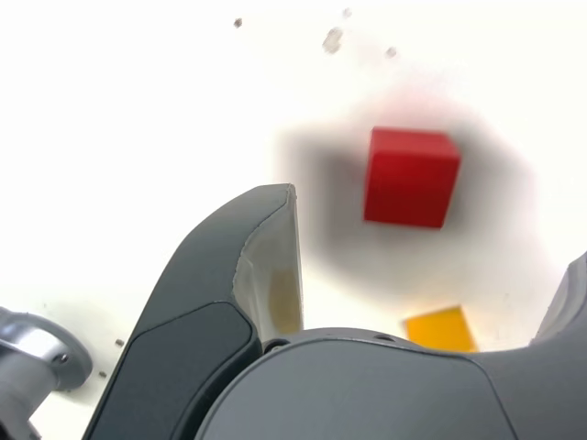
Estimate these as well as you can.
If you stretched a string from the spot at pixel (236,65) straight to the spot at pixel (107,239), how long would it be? 0.173 metres.
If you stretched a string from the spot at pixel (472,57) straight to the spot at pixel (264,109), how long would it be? 0.110 metres.
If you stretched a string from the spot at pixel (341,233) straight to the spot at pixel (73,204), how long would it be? 0.201 metres.
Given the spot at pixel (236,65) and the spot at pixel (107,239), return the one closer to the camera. The spot at pixel (236,65).
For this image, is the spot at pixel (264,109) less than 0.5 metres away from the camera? Yes.
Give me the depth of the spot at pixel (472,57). 0.174 metres.
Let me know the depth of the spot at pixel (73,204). 0.268 metres.
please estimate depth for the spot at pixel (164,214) 0.257 metres.
